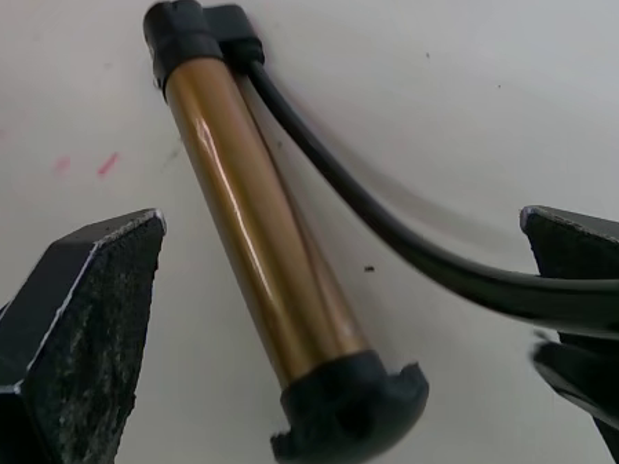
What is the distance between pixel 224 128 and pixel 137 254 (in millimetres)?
108

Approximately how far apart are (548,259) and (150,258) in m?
0.07

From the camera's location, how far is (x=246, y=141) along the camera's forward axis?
188 mm

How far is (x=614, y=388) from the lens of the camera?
75 mm

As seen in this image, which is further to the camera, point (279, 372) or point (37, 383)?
point (279, 372)

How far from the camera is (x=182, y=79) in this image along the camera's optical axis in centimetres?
19.9

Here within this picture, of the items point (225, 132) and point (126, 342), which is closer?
point (126, 342)

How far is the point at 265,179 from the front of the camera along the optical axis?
18.2 cm

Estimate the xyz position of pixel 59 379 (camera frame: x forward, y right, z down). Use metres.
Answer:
(0.062, -0.029, 0.017)

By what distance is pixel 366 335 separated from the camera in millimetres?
178

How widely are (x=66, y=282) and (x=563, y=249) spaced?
0.256 ft

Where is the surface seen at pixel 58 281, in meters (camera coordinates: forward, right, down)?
(0.067, -0.032, 0.006)

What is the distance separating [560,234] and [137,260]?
7.1 centimetres

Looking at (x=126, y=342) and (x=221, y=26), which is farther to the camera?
(x=221, y=26)

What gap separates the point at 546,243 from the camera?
0.10 meters

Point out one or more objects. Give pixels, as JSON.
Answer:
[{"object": "thin black hose", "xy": [372, 216]}]

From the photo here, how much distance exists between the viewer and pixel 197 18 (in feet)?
0.70

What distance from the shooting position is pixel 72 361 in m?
0.07
